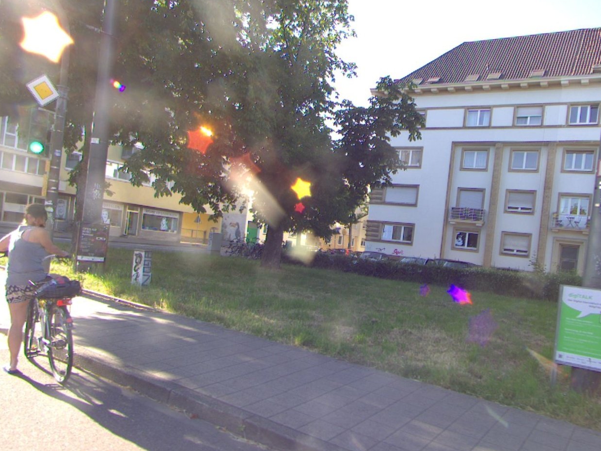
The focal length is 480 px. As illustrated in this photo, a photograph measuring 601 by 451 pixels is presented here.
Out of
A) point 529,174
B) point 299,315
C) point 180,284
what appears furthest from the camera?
point 529,174

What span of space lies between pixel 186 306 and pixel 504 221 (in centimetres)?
3212

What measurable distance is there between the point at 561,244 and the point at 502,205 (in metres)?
5.08

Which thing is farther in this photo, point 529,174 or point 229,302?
point 529,174

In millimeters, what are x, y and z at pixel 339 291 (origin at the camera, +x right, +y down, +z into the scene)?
(1207, 1971, 14819)

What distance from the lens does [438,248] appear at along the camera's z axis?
37660mm

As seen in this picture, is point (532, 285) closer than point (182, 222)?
Yes

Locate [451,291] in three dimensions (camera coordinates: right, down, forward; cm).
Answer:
(642, 267, 1962)

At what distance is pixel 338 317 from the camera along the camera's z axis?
8.58m

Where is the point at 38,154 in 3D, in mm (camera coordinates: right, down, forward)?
(-20513, -5271, 41115)

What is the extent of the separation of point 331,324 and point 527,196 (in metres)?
31.5

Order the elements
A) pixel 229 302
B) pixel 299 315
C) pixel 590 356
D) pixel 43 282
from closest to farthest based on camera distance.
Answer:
pixel 43 282 → pixel 590 356 → pixel 299 315 → pixel 229 302

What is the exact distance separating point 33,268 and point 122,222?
4474cm

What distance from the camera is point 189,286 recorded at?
36.5ft

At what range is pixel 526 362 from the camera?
259 inches

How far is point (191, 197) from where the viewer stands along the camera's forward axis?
12804mm

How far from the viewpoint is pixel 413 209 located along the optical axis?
128 ft

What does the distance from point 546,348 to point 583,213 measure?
1363 inches

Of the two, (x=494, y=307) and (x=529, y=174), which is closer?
(x=494, y=307)

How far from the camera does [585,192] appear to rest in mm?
32135

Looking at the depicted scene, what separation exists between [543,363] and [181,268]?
12488 millimetres

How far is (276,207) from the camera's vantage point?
19010 millimetres

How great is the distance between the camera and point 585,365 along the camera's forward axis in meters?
5.04
